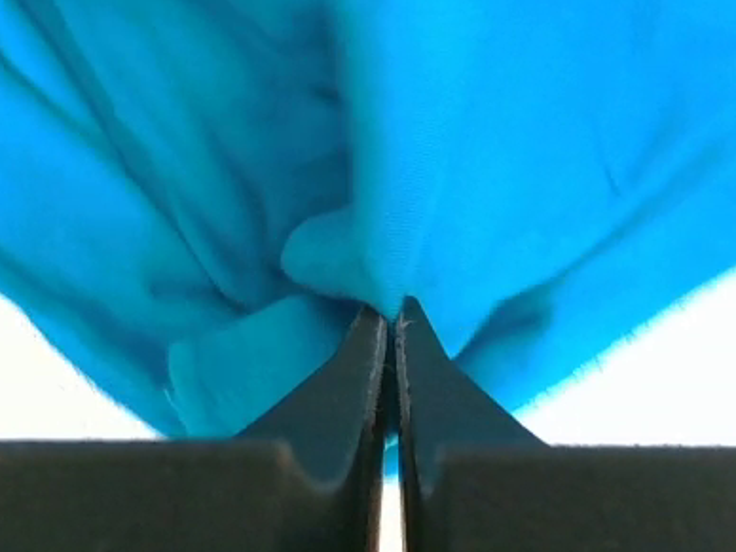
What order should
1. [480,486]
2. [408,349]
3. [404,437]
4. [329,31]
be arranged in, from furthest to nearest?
[329,31] > [408,349] > [404,437] > [480,486]

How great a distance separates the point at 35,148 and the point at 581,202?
0.495ft

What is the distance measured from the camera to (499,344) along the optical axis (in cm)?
21.7

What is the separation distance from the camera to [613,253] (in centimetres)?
21.5

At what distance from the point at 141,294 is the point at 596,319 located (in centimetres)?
13.2

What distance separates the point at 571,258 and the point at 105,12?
145mm

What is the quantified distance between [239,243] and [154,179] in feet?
0.10

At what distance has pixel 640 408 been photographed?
0.26m

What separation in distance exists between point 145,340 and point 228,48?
0.09m

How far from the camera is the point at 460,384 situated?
99mm

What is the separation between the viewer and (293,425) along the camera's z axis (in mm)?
85

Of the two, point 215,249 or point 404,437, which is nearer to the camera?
point 404,437

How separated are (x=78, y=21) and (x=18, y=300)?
0.08 metres

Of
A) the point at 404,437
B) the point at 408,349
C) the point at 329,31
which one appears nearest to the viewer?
the point at 404,437

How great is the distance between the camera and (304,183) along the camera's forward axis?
0.695ft

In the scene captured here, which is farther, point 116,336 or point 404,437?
point 116,336

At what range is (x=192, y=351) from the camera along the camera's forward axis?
0.20 metres

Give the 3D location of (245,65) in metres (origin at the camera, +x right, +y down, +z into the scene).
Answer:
(-0.034, -0.058, 0.203)

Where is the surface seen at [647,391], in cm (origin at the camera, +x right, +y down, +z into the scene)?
(9.6, 4.0, 25.5)

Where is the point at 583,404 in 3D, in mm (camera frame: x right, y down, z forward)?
(73, 44, 254)

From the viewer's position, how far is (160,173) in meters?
0.21

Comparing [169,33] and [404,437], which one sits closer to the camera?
[404,437]

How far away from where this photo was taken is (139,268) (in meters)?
0.21
